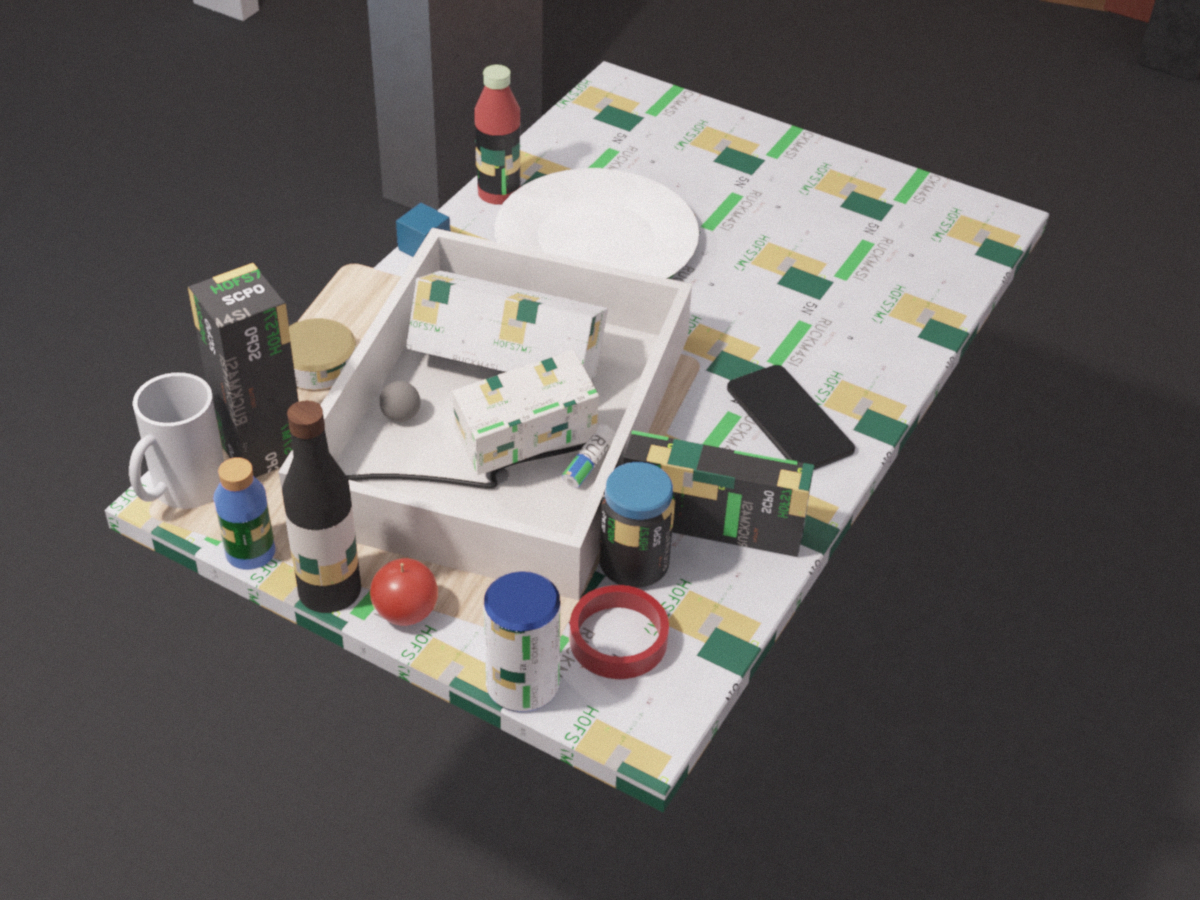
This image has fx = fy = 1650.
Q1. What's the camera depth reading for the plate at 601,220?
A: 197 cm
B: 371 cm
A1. A

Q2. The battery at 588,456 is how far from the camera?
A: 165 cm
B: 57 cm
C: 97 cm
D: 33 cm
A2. A

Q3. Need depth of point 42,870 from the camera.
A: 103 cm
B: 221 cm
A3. B

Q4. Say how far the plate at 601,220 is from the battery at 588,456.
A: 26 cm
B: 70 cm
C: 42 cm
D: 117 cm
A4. C

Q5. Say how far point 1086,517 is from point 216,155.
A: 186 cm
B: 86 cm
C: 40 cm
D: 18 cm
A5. A

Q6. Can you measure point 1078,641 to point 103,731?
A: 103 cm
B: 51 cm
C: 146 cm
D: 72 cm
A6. C

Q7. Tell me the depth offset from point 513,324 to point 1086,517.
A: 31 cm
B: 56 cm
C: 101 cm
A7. C

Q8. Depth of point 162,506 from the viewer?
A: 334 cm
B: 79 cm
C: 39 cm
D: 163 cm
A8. D

